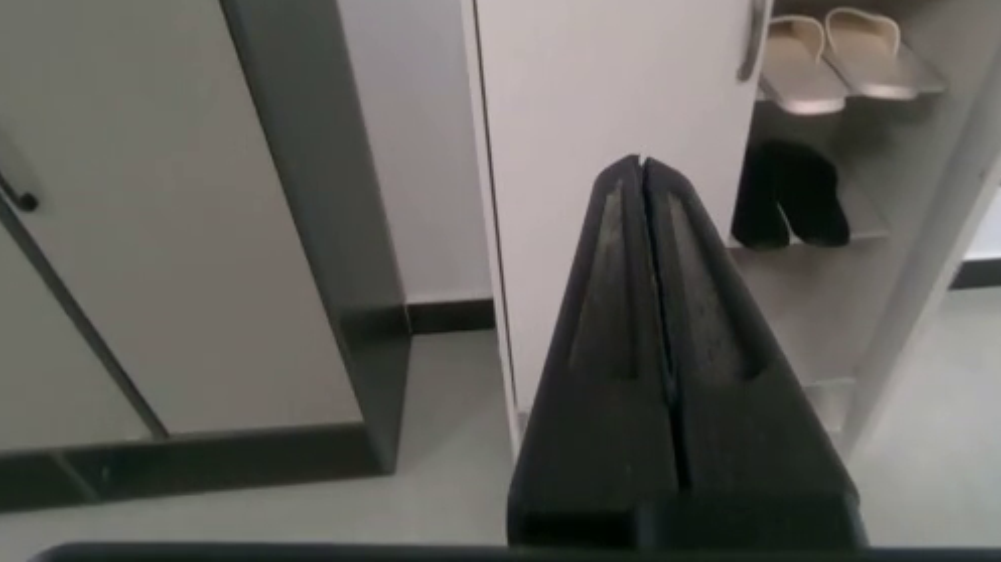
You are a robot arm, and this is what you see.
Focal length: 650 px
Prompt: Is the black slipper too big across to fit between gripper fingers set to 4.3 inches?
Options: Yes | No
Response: No

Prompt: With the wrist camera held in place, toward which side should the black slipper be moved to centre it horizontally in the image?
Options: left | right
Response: left

